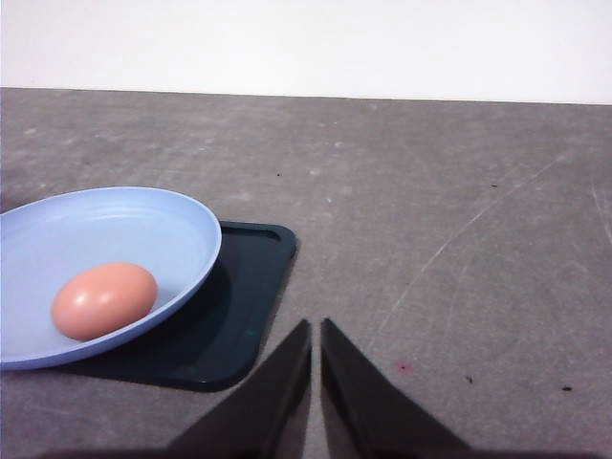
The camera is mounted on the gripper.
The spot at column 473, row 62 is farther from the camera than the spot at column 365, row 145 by 12.0 cm.
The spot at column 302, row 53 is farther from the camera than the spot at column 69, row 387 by 44.5 cm.
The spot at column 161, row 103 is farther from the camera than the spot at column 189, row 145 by 15.1 cm.
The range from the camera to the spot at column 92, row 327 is 24.6 cm.
